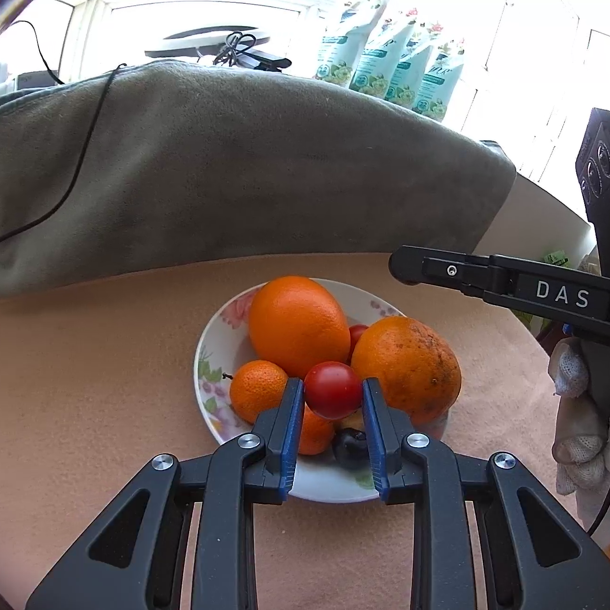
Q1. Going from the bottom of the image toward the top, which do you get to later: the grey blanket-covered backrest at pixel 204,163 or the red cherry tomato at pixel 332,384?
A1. the grey blanket-covered backrest

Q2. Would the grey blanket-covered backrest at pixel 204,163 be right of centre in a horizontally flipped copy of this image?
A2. yes

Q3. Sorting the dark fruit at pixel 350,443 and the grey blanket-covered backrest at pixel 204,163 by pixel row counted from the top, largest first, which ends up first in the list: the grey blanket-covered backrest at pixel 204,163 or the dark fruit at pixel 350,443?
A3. the dark fruit

